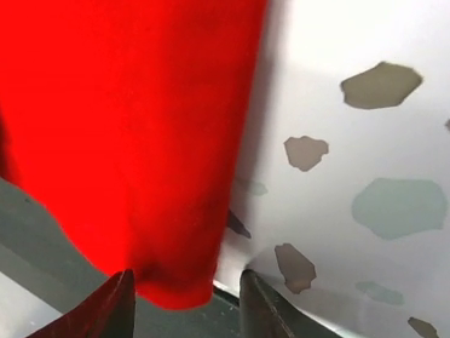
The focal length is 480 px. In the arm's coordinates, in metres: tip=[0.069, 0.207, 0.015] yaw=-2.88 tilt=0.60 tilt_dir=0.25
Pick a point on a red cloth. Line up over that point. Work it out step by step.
Red cloth: pixel (73, 61)
Going straight down, the gripper lands at: (186, 278)
Error right in the image ~ -0.033 m
Error up in the image ~ 0.064 m
Image right, in the arm's axes = (cos(yaw), sin(yaw)) = (cos(-2.88), sin(-2.88)) = (-0.966, -0.259)
Image up, in the arm's axes = (-sin(yaw), cos(yaw)) = (0.259, -0.966)
Move = error right * image right + error up * image up = -0.033 * (-0.966, -0.259) + 0.064 * (0.259, -0.966) = (0.048, -0.053) m
Goal = tip + move = (0.069, 0.207) + (0.048, -0.053) = (0.117, 0.154) m
Distance to move = sqrt(0.048**2 + (-0.053)**2) = 0.072 m
Lined up before moving (within 0.02 m)? 0.072 >= 0.02, so no
